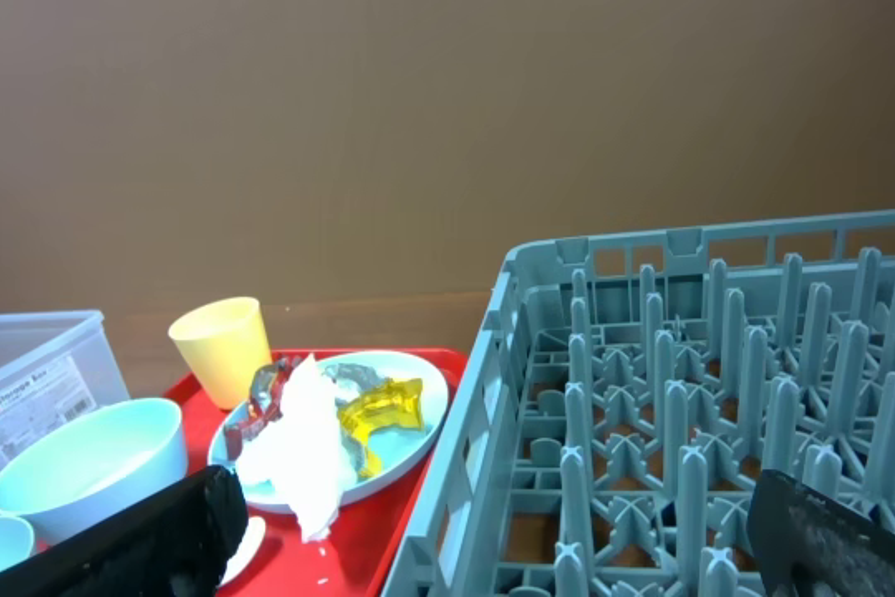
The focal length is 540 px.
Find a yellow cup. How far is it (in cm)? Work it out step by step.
Position in the image: (219, 339)
Endpoints: (192, 371), (262, 327)
Apparent size = √((262 − 192)² + (371 − 327)²) = 83 px
True size ≈ 6.8 cm
Depth = focal length × true size ÷ apparent size = 540 × 6.8 ÷ 83 = 44.2 cm
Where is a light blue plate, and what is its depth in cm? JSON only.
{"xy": [400, 446], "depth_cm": 38.3}
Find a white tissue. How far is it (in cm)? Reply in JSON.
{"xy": [295, 456], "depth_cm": 34.1}
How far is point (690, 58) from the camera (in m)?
0.52
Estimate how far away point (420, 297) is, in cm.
66.8
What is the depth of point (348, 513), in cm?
34.7
